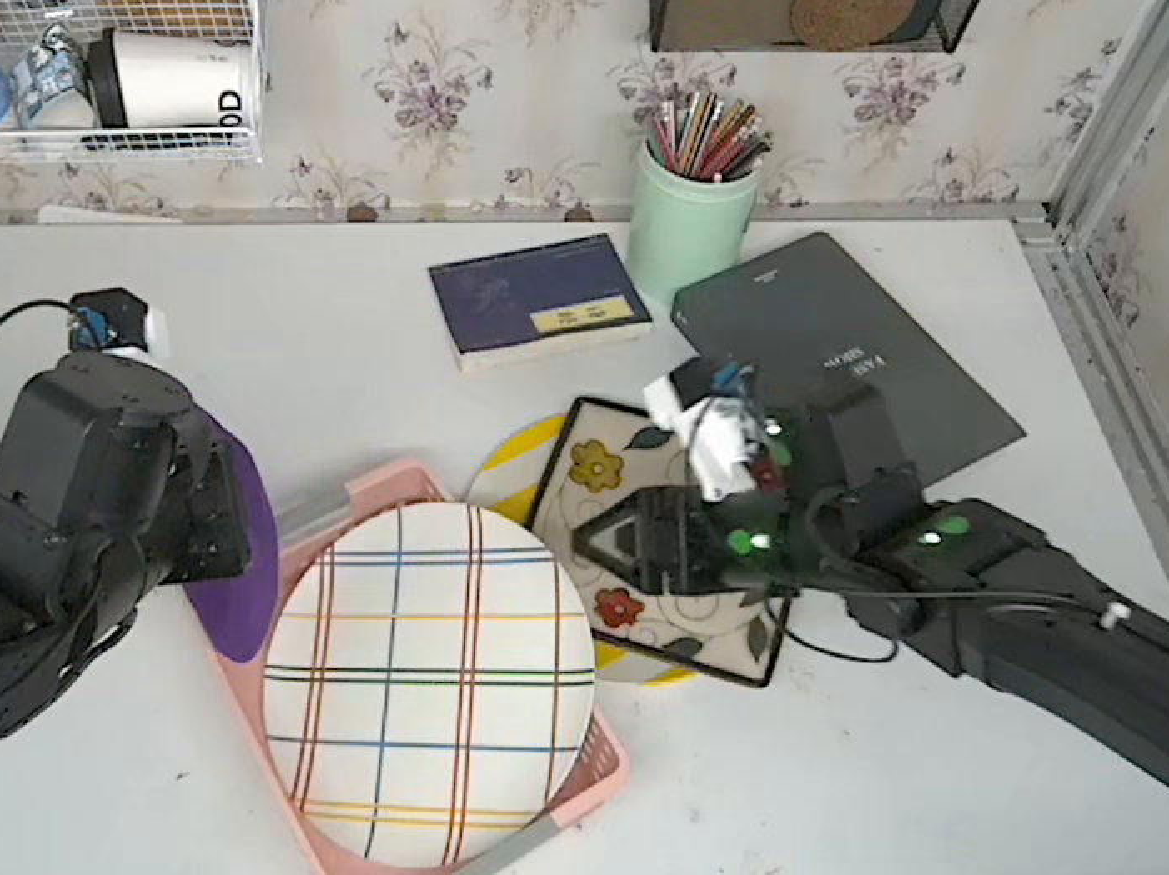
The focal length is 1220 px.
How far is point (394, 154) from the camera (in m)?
1.223
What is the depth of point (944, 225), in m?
1.241
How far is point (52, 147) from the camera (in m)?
0.996
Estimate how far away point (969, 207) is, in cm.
127.6
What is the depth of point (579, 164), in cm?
123.0
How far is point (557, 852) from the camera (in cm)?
83.2
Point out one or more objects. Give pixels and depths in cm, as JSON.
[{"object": "round cork coaster", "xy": [846, 4], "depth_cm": 99.6}]
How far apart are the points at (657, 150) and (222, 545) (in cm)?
63.1
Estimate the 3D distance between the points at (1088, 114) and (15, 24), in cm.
99.3
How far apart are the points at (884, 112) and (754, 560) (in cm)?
64.9
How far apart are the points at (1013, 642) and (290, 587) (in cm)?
53.2
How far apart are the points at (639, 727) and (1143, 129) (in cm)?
75.6
